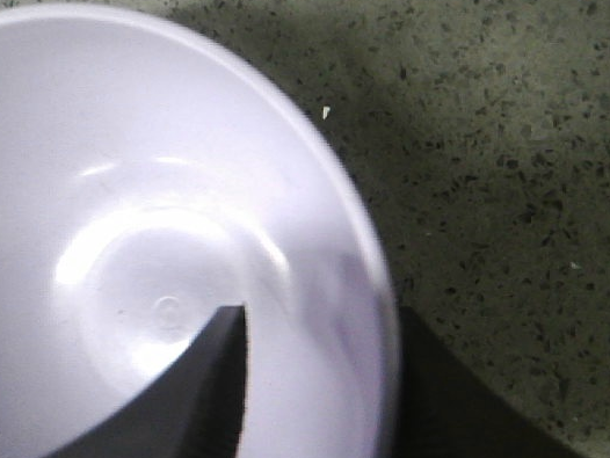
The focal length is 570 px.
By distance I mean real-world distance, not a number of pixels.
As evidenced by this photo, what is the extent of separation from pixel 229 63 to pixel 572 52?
0.305ft

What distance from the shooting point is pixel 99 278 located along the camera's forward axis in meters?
0.167

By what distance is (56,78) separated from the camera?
0.132 metres

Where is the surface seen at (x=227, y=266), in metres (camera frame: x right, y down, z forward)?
(-0.021, 0.010, 0.159)

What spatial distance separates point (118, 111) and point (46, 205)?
3.7 cm

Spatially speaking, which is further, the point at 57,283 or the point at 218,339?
the point at 57,283

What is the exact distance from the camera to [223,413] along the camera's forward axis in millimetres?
93

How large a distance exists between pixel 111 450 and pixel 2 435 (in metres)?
0.102

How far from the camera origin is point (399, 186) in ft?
0.514

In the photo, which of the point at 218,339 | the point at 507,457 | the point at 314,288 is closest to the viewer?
the point at 507,457

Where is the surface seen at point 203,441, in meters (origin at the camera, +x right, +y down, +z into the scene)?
(-0.013, 0.028, 0.078)

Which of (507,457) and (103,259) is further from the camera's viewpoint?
(103,259)

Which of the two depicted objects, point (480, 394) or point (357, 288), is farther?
point (357, 288)

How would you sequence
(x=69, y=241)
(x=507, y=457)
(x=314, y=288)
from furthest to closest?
(x=69, y=241) > (x=314, y=288) > (x=507, y=457)

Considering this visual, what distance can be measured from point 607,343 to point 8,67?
15.7 centimetres

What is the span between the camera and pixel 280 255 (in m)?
0.151

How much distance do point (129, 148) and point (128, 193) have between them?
1.4 cm

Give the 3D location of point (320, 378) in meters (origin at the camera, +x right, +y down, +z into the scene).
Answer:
(0.004, 0.035, 0.137)

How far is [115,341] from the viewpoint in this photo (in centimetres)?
16.6

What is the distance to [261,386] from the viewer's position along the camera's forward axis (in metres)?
0.152

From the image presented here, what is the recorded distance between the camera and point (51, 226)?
0.526 ft

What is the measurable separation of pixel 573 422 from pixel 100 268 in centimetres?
13.3

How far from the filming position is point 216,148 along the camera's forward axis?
0.141 metres
